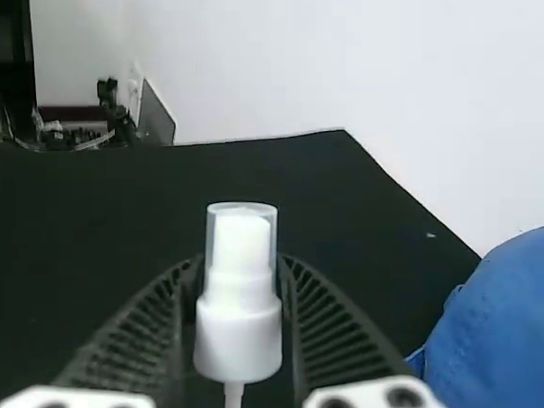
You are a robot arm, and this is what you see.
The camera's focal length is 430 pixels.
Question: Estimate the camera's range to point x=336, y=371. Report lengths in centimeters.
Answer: 8.9

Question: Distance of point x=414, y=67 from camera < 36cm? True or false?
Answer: false

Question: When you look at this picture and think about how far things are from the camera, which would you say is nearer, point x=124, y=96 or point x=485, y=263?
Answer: point x=485, y=263

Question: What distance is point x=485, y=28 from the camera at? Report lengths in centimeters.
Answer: 40.7

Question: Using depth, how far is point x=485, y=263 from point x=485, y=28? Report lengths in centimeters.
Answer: 25.5

